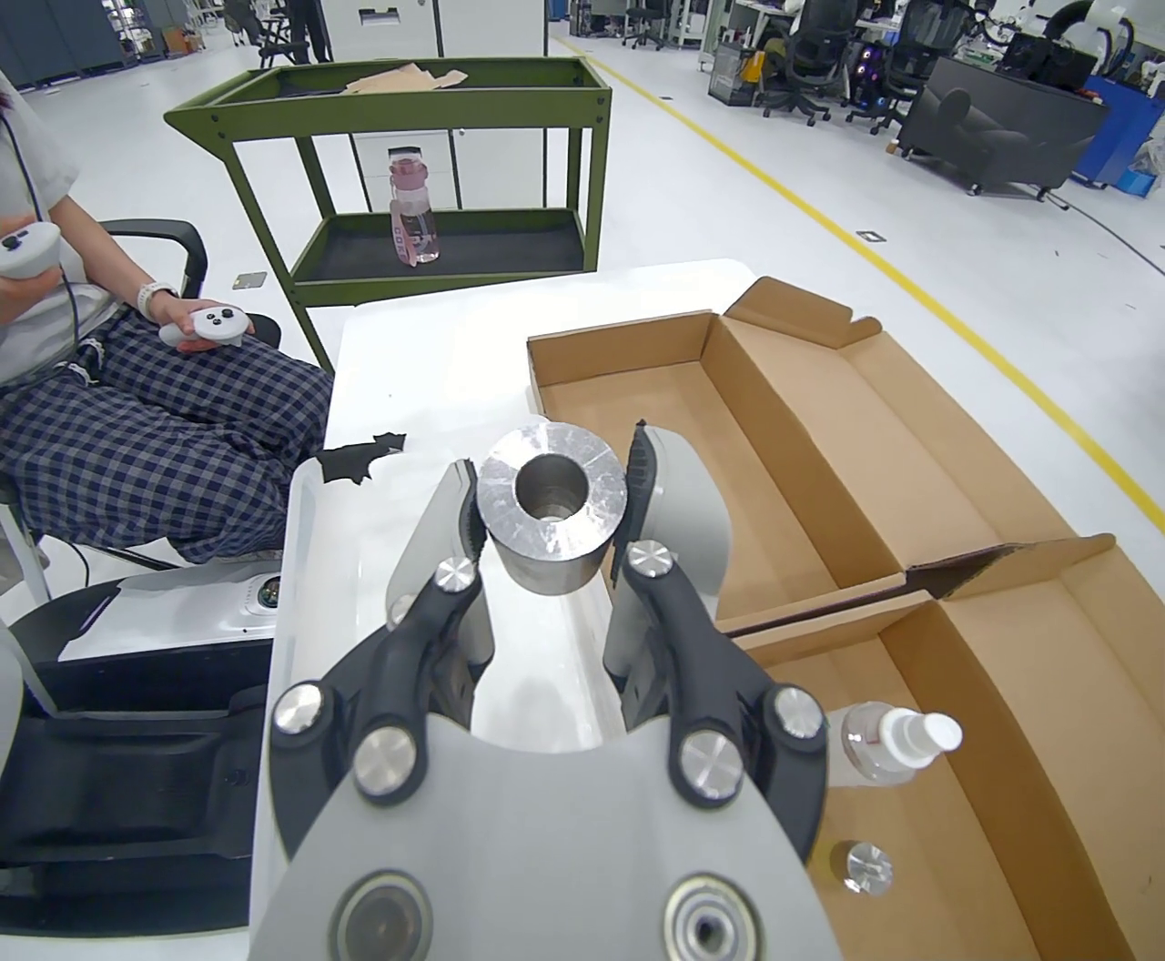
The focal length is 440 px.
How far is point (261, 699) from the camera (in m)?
0.588
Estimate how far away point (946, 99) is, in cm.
217.1
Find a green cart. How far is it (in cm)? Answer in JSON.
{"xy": [413, 115], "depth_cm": 65.4}
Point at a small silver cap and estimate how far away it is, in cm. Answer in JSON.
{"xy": [865, 865], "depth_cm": 20.8}
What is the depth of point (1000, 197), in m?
2.316
